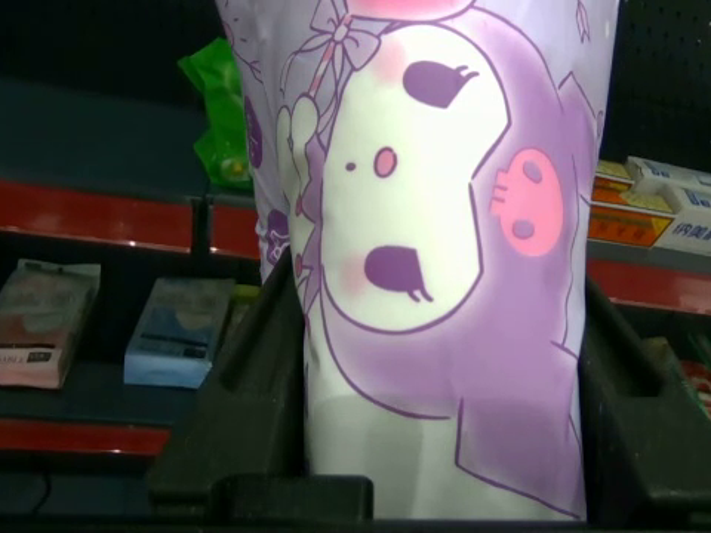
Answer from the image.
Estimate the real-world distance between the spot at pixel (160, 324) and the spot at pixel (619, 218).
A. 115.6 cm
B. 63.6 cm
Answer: B.
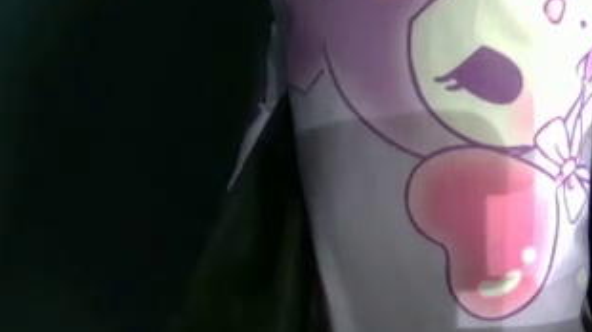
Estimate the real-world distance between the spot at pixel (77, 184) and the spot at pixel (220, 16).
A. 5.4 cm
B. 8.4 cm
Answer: B.
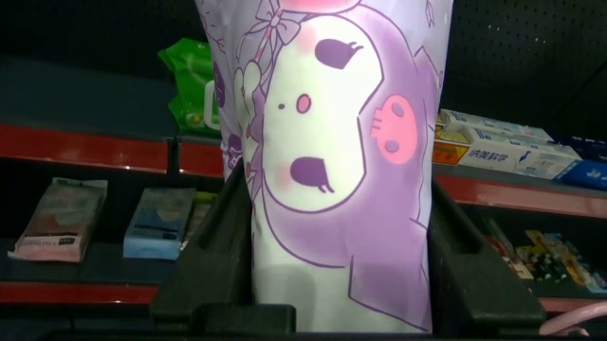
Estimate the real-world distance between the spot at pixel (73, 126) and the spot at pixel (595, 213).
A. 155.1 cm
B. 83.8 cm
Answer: B.
